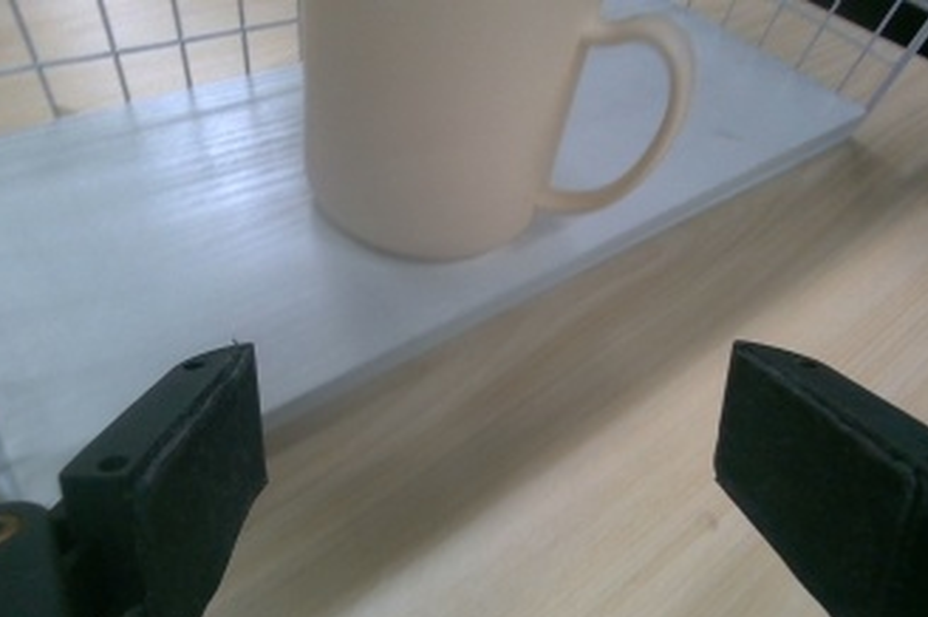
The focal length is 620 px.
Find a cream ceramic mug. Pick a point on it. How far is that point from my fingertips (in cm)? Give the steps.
Where the fingertips would meet: at (482, 380), depth ≈ 11.4 cm
Cream ceramic mug: at (439, 77), depth ≈ 15.0 cm
Forward = object depth − fingertip depth = 15.0 − 11.4 = 3.6 cm
Right of the fingertips ≈ -0.7 cm
Down from the fingertips ≈ -7.2 cm
Distance = √(forward² + right² + down²) = √(3.6² + (-0.7)² + (-7.2)²) = 8.1 cm
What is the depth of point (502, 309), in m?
0.21
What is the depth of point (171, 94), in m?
0.24
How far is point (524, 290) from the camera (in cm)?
20.7
